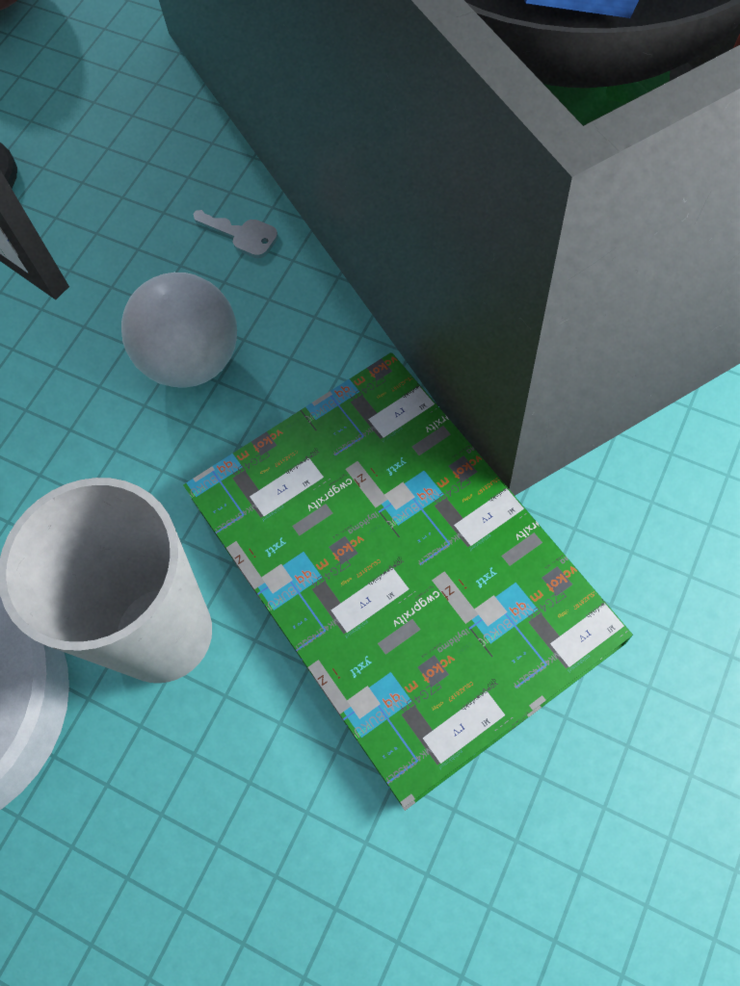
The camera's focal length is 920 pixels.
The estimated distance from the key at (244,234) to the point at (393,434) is 15.9 cm.
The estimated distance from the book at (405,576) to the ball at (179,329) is 15.7 cm.
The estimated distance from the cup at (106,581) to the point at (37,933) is 14.7 cm.
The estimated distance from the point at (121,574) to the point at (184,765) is 8.8 cm.
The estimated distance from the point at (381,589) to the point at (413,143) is 18.8 cm.
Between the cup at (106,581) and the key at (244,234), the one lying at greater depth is the key.
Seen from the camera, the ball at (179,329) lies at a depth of 43.4 cm.
